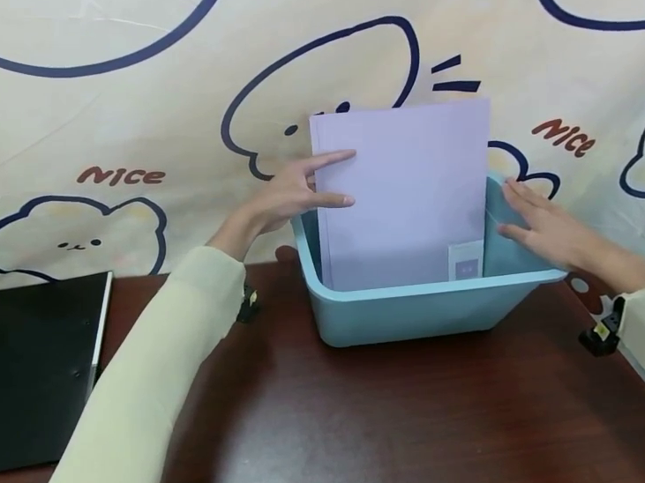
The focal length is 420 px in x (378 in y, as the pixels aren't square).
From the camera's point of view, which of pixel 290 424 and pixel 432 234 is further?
pixel 432 234

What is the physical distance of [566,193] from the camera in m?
0.710

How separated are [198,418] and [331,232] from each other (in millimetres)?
320

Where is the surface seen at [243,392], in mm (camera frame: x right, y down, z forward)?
(-104, 222, 550)

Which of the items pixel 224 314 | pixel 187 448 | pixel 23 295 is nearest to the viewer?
pixel 224 314

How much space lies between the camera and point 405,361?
0.601 metres

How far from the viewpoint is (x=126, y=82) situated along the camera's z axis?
404mm

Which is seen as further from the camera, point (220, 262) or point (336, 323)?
point (336, 323)

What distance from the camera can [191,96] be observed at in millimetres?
439

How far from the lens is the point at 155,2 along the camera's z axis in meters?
0.363

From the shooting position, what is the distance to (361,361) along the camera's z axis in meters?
0.597

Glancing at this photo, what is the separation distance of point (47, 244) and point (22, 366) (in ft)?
0.611

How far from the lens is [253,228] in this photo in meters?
0.469

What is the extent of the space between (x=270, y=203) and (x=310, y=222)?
0.382 ft

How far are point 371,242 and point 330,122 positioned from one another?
195mm

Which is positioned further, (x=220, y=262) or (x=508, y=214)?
(x=508, y=214)

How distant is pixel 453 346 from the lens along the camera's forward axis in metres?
0.623

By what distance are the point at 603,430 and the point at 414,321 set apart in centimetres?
26.1

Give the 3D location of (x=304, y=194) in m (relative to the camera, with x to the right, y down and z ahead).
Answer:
(-0.021, -0.061, 0.489)

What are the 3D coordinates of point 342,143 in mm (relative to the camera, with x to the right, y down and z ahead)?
(27, -148, 575)

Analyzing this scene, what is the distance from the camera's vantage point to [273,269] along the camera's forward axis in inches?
27.57

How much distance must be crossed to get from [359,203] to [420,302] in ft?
0.564

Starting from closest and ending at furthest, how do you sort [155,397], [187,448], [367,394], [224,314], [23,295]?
1. [155,397]
2. [224,314]
3. [187,448]
4. [367,394]
5. [23,295]
